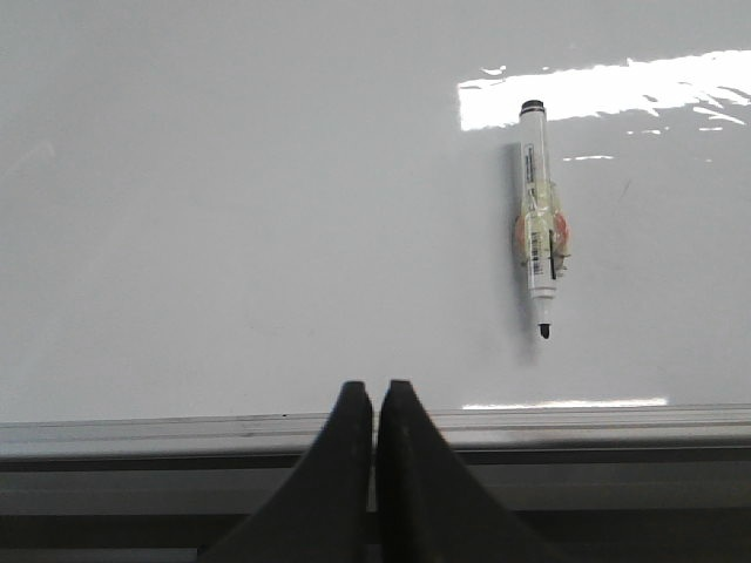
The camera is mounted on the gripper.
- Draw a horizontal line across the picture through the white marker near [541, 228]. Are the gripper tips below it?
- Yes.
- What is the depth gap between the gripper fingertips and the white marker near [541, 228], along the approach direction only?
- Approx. 21 centimeters.
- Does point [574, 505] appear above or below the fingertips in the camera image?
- In the camera image, point [574, 505] is below the fingertips.
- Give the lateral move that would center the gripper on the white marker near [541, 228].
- Should be 9 centimeters right.
